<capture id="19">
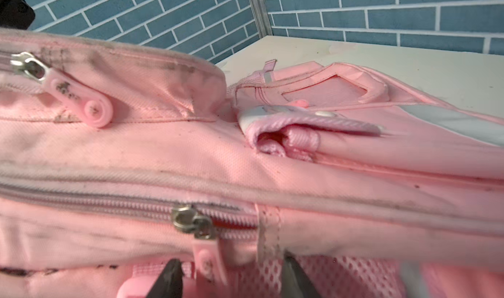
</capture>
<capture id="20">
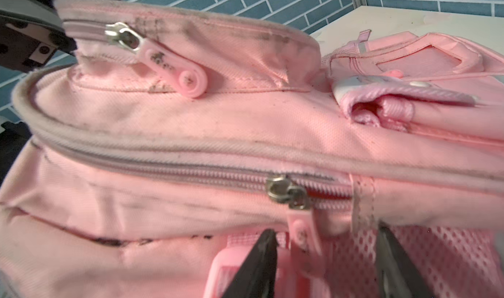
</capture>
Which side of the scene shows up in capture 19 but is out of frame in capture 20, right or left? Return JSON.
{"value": "right"}
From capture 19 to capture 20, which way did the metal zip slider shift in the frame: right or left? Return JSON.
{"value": "right"}
